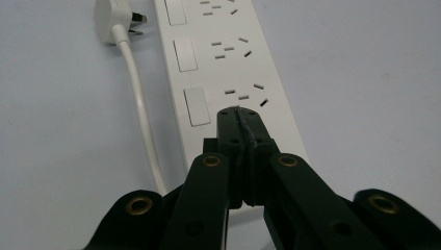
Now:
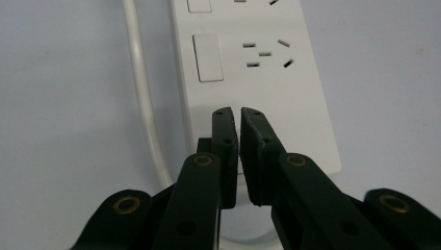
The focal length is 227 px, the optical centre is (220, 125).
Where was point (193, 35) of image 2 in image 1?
[184, 90]
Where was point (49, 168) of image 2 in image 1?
[76, 206]
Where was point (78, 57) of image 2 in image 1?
[96, 114]
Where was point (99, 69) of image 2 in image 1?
[112, 122]
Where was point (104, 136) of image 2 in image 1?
[119, 177]
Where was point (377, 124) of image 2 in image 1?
[353, 144]
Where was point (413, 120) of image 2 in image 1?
[387, 136]
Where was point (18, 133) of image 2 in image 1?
[52, 180]
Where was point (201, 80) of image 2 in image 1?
[192, 125]
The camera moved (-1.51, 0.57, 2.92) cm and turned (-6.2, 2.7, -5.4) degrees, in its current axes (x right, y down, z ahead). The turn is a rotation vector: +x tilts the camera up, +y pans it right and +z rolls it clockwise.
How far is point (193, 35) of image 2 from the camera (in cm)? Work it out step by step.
Match in image 1: (184, 90)
Lens distortion: small
Without the rotation = (184, 90) rotated by (6.2, -2.7, 5.4) degrees = (177, 60)
Shift in y = 60 - 35 = 25 px
Pixels from centre = 60 - 125 = -65 px
Depth = (focal length * move down - pixels from centre * move ahead) / shift = (227 * 0.57 - (-65) * 2.92) / 25 = (129.39 - (-189.8)) / 25 = 319.19 / 25 = 12.8 cm
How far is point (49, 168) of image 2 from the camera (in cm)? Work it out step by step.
Match in image 1: (76, 206)
Lens distortion: small
Without the rotation = (76, 206) rotated by (6.2, -2.7, 5.4) degrees = (59, 167)
Shift in x = 59 - 49 = 10 px
Pixels from centre = 59 - 220 = -161 px
Depth = (focal length * move right - pixels from centre * move ahead) / shift = (227 * (-1.51) - (-161) * 2.92) / 10 = (-342.77 - (-470.12)) / 10 = 127.35 / 10 = 12.7 cm
